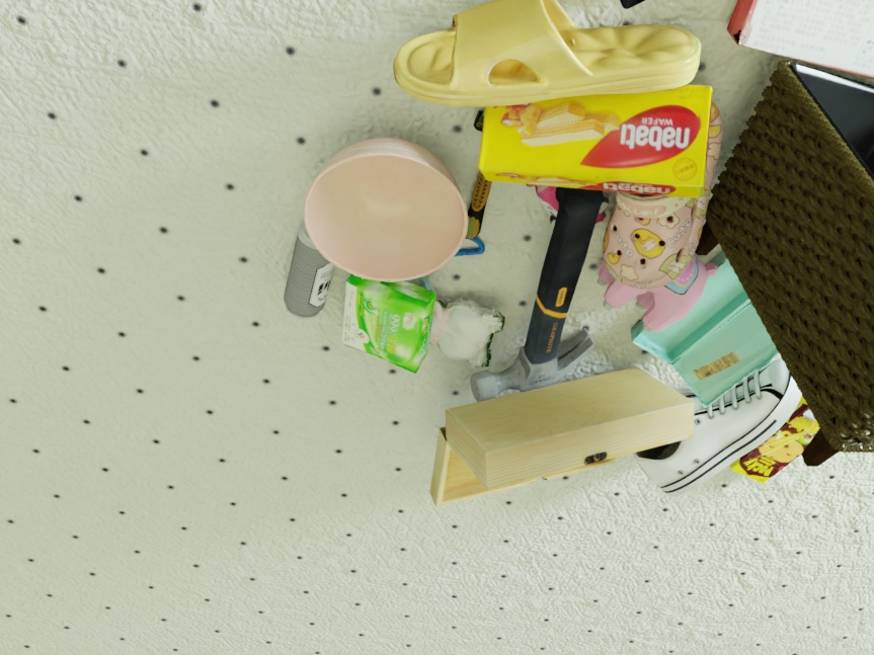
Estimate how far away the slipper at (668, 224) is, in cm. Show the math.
Opposite edges: (713, 105), (674, 280)
Actual span across the line of sight ≈ 16.7 cm
Span in the image = √((713 − 674)² + (280 − 105)²) = 179 px
Focal length ≈ 930 px
Distance = focal length × actual span / span in the image = 930 × 16.7 / 179 = 86.8 cm
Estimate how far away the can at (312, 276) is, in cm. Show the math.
Opposite edges: (305, 230), (287, 309)
Actual span across the line of sight ≈ 8.5 cm
Span in the image = √((305 − 287)² + (309 − 230)²) = 81 px
Distance = focal length × actual span / span in the image = 930 × 8.5 / 81 = 97.6 cm
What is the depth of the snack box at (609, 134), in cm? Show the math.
Opposite edges: (481, 140), (707, 140)
Actual span across the line of sight ≈ 20.1 cm
Span in the image = 707 − 481 = 226 px
Distance = focal length × actual span / span in the image = 930 × 20.1 / 226 = 82.7 cm
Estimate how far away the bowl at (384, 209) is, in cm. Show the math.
Opposite edges: (303, 209), (466, 209)
Actual span across the line of sight ≈ 15.7 cm
Span in the image = 466 − 303 = 163 px
Distance = focal length × actual span / span in the image = 930 × 15.7 / 163 = 89.6 cm
